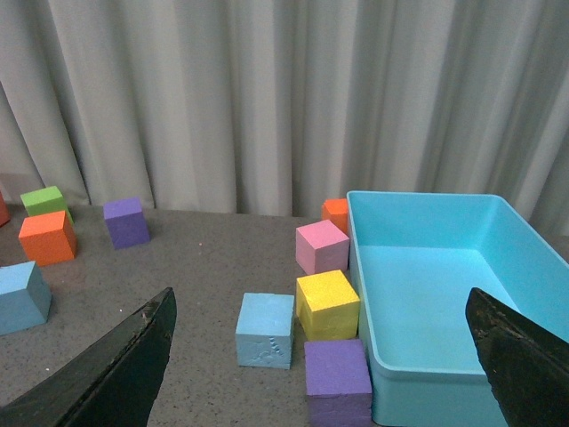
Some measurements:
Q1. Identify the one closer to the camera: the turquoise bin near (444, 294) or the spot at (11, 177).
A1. The turquoise bin near (444, 294).

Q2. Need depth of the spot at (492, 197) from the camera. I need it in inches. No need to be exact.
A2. 22in.

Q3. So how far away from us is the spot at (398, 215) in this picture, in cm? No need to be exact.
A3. 58cm.

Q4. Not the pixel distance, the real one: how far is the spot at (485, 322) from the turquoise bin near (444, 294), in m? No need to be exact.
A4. 0.46m.

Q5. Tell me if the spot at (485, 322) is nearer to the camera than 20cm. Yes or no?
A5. Yes.

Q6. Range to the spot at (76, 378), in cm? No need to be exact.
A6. 7cm.

